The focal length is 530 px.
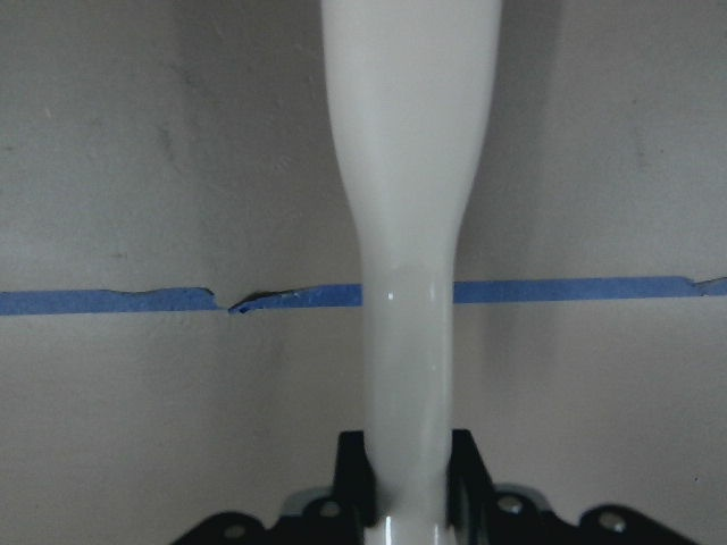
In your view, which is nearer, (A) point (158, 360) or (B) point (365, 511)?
(B) point (365, 511)

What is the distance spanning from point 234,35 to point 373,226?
0.07 m

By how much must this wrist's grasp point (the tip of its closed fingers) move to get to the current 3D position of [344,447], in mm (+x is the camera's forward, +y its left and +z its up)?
(-14, 18, 10)

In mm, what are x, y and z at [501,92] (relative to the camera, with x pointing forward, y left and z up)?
(174, -43, 58)

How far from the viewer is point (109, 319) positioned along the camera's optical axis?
200mm

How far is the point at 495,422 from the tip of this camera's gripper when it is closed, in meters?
0.10

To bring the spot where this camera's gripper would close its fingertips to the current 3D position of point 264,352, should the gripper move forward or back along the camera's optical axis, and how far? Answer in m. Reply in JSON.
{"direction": "forward", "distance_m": 0.053}

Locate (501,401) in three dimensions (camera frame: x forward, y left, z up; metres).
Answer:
(0.235, -0.059, -0.059)

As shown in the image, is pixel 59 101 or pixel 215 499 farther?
pixel 215 499

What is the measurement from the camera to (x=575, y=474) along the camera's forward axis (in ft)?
0.86

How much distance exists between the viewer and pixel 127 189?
178 mm

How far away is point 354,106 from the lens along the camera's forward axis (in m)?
0.13

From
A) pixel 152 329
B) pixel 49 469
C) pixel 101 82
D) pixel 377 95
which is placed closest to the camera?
pixel 377 95

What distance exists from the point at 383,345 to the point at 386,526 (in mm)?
50

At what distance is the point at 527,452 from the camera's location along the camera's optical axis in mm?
252

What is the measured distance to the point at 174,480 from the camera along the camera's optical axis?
0.24 m

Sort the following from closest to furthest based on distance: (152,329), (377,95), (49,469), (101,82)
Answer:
(377,95)
(101,82)
(152,329)
(49,469)

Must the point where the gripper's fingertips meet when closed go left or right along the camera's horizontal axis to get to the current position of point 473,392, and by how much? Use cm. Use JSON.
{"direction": "right", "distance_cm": 3.4}

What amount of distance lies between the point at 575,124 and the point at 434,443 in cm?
11.7

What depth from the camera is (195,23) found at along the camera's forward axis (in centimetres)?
15.7

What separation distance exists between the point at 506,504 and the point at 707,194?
0.495 ft

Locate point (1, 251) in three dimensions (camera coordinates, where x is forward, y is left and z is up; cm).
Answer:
(18.4, 13.0, 0.6)

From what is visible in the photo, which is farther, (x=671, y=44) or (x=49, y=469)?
(x=49, y=469)

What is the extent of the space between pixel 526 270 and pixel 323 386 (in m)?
0.10

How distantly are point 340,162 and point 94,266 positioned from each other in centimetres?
10.5

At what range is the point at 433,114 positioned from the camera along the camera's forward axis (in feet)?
0.44

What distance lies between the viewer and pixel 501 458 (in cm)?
25.2
